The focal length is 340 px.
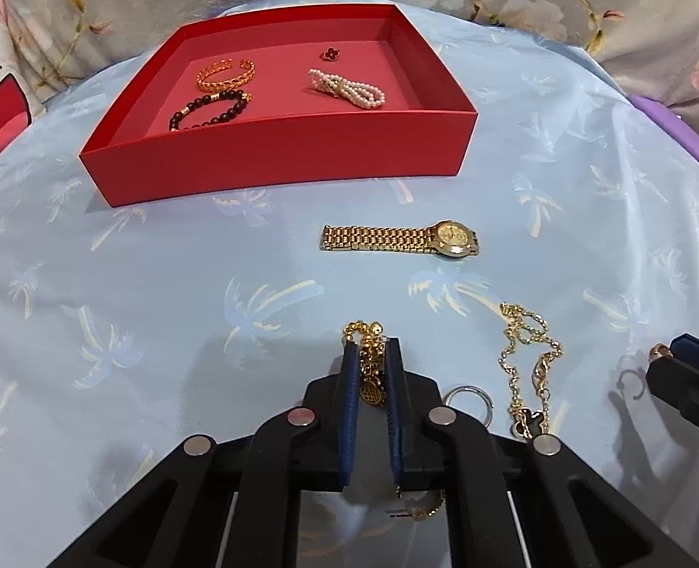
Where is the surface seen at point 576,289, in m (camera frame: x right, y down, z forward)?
(0.119, 0.005, 0.151)

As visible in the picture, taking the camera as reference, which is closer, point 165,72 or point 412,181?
point 412,181

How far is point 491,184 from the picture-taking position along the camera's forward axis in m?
0.200

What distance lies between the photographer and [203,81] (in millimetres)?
271

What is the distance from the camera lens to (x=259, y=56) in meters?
0.294

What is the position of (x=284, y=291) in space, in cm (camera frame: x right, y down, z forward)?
(-2.9, 0.3, 15.0)

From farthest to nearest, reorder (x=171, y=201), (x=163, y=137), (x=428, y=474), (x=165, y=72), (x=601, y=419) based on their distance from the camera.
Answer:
(x=165, y=72) > (x=171, y=201) > (x=163, y=137) > (x=601, y=419) > (x=428, y=474)

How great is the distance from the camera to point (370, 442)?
112 millimetres

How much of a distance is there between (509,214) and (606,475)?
0.152 m

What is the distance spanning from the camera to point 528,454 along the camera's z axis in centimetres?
6.4

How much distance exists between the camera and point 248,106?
0.243 meters

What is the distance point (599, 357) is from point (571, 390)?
1.03 inches

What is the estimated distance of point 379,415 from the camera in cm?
11.9

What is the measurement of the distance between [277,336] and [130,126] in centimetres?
20.9

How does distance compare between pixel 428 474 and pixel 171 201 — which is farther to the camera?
pixel 171 201

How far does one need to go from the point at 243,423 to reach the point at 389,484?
5.7 centimetres

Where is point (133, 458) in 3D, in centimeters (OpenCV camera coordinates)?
(-8.6, 6.9, 10.1)

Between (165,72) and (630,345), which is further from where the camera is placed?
(165,72)

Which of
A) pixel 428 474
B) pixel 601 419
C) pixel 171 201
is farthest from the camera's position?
pixel 171 201

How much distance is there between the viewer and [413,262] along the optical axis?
16.1 cm

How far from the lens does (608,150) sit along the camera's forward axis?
240 mm

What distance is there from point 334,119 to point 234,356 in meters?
0.124

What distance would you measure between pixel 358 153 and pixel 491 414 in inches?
5.85
